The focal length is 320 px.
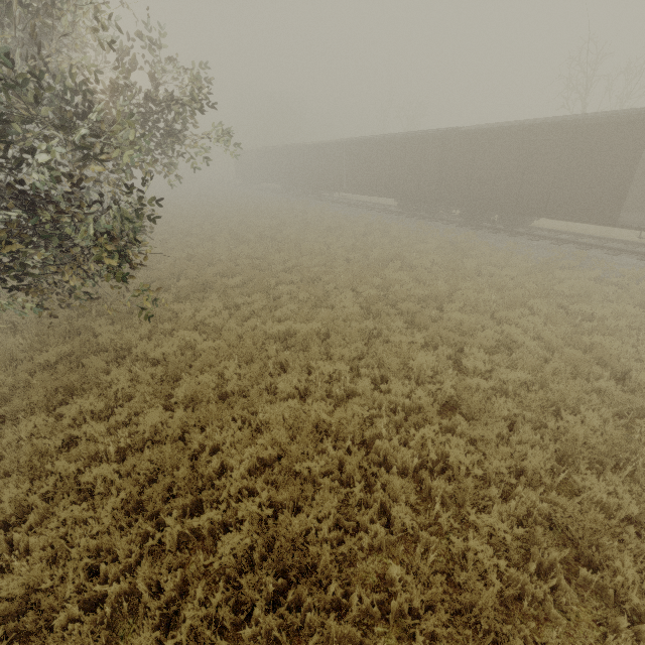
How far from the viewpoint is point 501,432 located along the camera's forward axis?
18.8 ft

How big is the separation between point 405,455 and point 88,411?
5972mm

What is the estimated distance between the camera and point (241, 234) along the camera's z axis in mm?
20266

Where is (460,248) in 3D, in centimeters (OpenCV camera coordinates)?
(671, -361, 1572)

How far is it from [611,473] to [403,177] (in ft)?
63.4

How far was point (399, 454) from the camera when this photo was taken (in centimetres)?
537

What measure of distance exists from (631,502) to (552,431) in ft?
4.40

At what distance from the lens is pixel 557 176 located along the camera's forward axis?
43.8 ft

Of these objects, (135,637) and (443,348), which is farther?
(443,348)

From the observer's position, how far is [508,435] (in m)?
5.78

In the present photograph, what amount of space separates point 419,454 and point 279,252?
12.4m

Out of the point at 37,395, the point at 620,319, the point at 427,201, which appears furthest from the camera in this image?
the point at 427,201

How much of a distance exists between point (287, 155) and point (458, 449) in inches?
1340

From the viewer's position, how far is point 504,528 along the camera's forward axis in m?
3.95

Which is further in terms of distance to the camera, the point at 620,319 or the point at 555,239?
the point at 555,239

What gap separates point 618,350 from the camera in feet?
25.0

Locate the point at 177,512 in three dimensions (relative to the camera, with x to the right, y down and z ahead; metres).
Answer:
(-2.03, 2.67, 4.54)

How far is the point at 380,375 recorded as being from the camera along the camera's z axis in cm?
741

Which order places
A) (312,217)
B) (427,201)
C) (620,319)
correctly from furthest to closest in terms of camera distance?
(312,217), (427,201), (620,319)

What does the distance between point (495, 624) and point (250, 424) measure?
14.9 feet

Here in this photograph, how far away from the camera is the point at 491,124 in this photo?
15805 mm

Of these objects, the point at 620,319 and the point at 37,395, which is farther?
the point at 620,319

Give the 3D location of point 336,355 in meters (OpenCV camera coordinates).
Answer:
(0.32, 0.76, 7.48)
